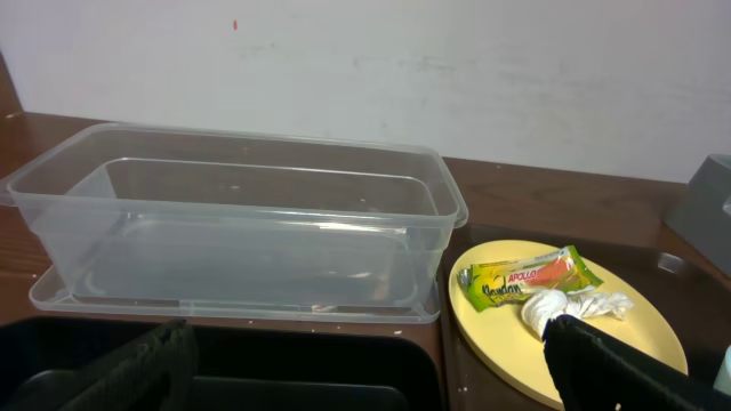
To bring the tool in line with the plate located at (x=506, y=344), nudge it right.
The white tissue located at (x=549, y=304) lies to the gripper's right.
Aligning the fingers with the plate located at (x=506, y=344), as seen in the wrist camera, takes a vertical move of 0.16m down.
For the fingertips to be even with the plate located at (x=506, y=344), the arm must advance 0.15m.
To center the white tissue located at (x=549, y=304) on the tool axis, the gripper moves 0.15m right and 0.13m down.
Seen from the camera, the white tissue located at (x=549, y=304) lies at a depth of 0.30m.
